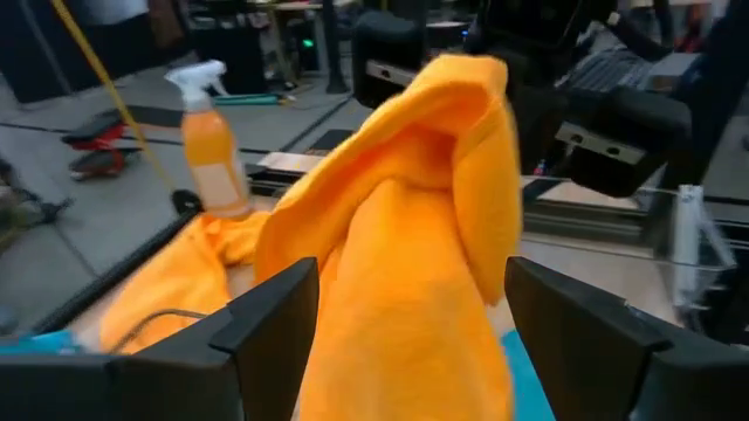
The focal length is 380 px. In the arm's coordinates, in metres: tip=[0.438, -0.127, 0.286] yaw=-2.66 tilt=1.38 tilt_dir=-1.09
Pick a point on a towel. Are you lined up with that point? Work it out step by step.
Towel: at (402, 212)
Going straight down, the gripper lands at: (411, 326)
Gap right in the picture: about -0.001 m
Gap up in the picture: about 0.039 m
Picture right, in the arm's axes = (cos(yaw), sin(yaw)) = (cos(-2.66), sin(-2.66)) = (-0.886, -0.463)
Picture up, in the arm's axes = (-sin(yaw), cos(yaw)) = (0.463, -0.886)
Move = gap right * picture right + gap up * picture up = -0.001 * (-0.886, -0.463) + 0.039 * (0.463, -0.886) = (0.019, -0.034) m
Target = tip + move = (0.438, -0.127) + (0.019, -0.034) = (0.457, -0.161) m
Length of the move = sqrt(0.019^2 + (-0.034)^2) = 0.039 m
Lined up (within 0.02 m)? 0.039 >= 0.02, so no
